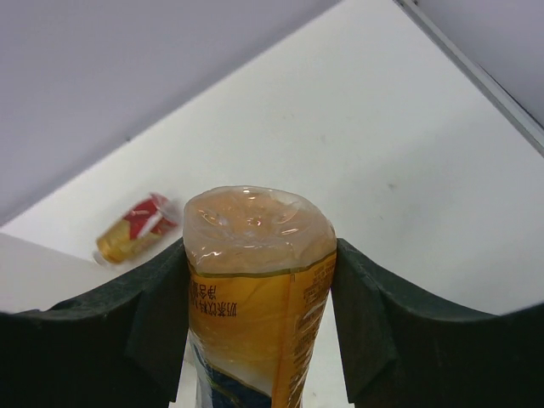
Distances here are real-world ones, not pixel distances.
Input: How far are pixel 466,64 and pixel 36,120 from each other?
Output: about 769 mm
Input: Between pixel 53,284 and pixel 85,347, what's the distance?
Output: about 425 mm
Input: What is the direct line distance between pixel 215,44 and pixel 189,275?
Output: about 614 mm
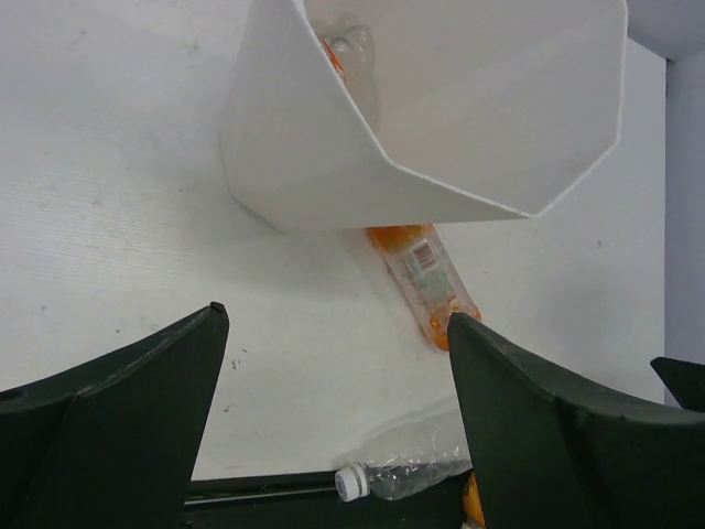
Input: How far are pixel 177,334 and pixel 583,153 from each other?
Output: about 244 mm
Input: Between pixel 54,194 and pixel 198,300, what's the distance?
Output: about 148 mm
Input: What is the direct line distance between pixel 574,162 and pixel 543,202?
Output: about 51 mm
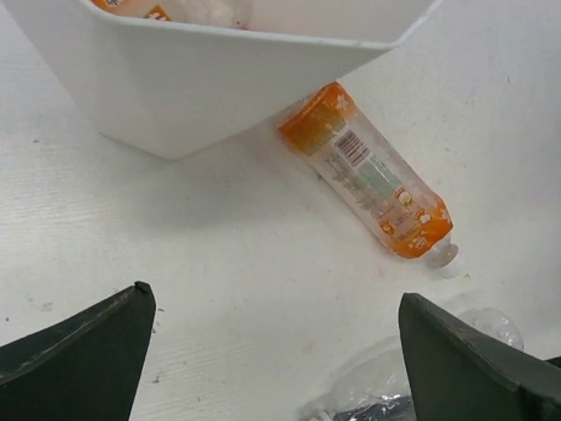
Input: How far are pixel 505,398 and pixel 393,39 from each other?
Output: about 117 mm
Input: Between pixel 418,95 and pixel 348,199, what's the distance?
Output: about 147 mm
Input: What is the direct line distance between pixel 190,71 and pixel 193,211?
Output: about 252 mm
